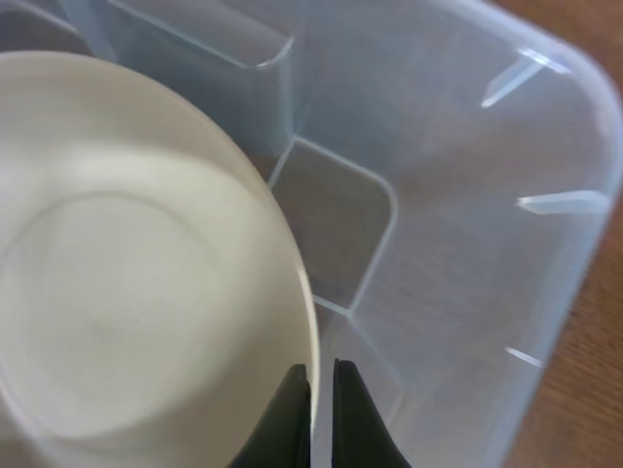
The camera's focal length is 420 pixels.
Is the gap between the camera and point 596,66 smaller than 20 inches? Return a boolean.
True

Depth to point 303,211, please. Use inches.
Around 9.0 inches.

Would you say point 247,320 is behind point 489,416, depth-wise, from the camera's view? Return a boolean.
False

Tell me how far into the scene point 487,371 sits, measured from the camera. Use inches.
Around 9.4 inches.

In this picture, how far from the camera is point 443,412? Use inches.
Around 9.3 inches.

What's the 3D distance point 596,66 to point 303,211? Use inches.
Around 7.8 inches.

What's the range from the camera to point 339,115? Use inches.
Around 9.1 inches.

